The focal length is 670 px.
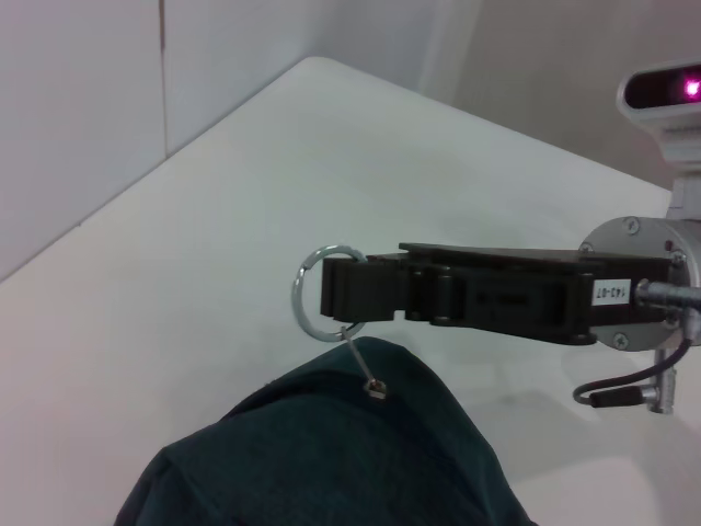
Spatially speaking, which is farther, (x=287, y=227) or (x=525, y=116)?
(x=525, y=116)

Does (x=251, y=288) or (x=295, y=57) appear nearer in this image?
(x=251, y=288)

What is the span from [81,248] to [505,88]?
793mm

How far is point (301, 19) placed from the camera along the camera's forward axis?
0.651 meters

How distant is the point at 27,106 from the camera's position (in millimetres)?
388

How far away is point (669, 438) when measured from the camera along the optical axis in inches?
17.19

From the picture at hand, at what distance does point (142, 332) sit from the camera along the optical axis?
423 mm

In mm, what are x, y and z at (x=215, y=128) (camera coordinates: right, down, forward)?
(-113, -120, 587)

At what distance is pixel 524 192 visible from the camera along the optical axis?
1.974 feet

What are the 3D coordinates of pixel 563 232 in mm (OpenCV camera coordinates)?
(187, -28, 569)

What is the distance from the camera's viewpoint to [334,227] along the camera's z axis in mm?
525

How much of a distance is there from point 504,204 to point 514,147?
9.5cm

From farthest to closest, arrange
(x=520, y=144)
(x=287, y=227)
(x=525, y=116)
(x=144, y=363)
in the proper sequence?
(x=525, y=116)
(x=520, y=144)
(x=287, y=227)
(x=144, y=363)

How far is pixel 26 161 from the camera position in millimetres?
407

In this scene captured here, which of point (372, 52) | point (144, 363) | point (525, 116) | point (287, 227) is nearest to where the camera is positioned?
point (144, 363)

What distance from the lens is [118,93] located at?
45.6cm

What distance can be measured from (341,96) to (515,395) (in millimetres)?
355

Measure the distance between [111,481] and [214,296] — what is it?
141 mm

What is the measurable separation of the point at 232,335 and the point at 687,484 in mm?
298

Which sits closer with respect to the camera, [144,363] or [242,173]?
[144,363]

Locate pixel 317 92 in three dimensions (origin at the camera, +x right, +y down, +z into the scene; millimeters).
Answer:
(-26, -171, 659)

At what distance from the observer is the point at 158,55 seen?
0.476 metres

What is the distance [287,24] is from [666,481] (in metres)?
0.488
